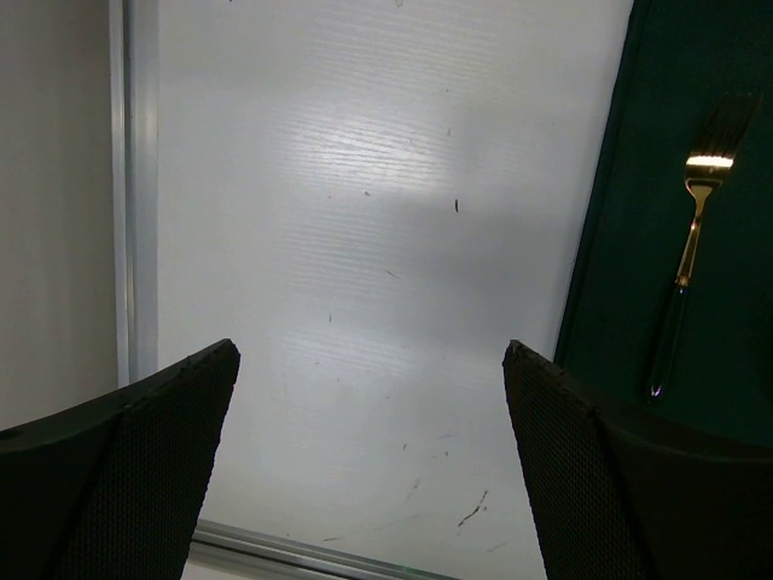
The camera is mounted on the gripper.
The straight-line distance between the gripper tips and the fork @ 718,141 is 250 mm.
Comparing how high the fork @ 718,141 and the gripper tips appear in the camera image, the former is higher.
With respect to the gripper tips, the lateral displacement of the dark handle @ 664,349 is 183 mm to the right.
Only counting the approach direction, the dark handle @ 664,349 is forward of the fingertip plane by 83 mm.
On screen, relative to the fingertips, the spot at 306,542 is lower.
